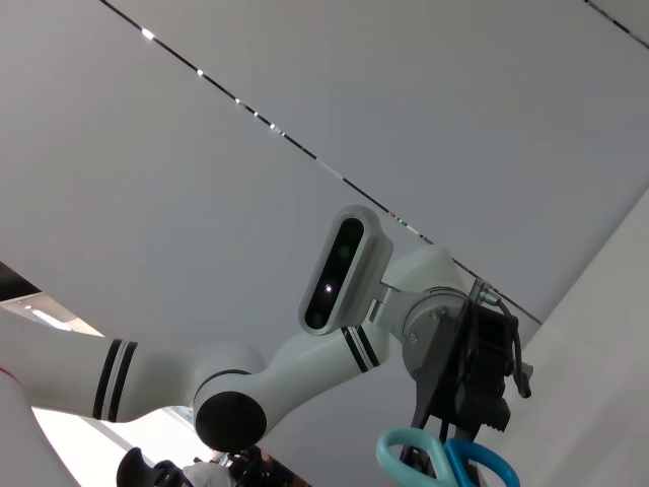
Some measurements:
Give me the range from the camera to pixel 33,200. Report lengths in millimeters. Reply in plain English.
The distance between the camera and pixel 33,200 comes out to 940 mm.
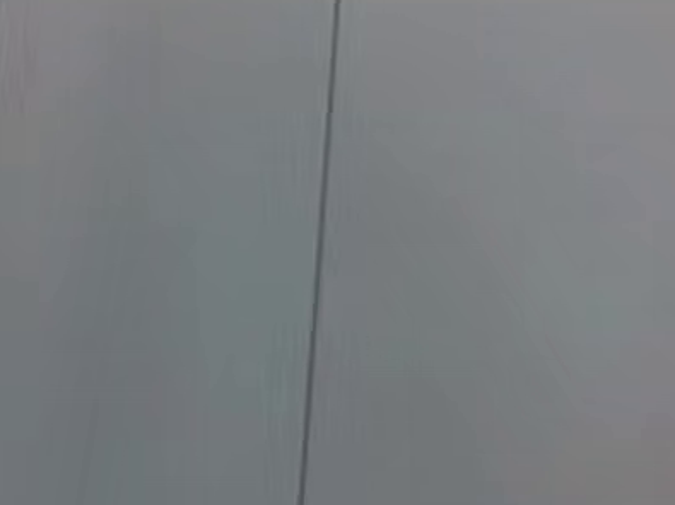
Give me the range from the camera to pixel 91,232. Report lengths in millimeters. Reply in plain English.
The distance between the camera and pixel 91,232 comes out to 714 mm.
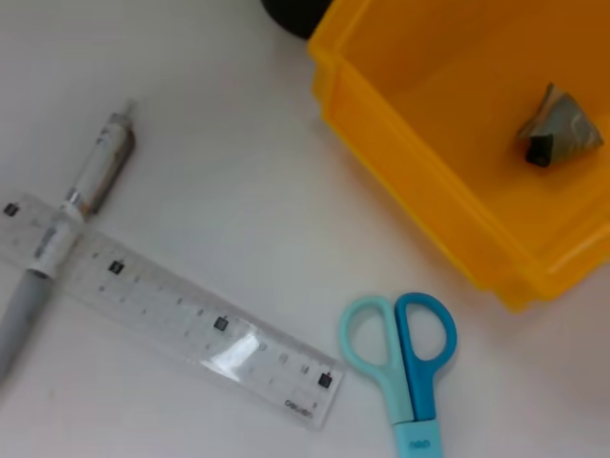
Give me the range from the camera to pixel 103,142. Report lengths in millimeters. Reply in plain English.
The distance between the camera and pixel 103,142 comes out to 265 mm.
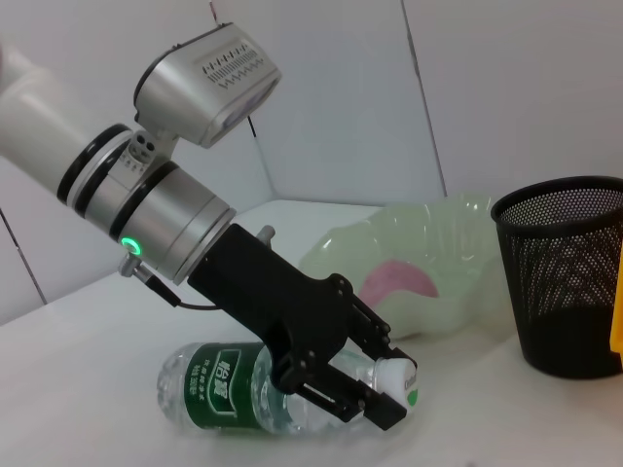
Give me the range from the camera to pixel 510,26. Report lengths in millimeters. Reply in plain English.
The distance between the camera and pixel 510,26 comes out to 553 mm.
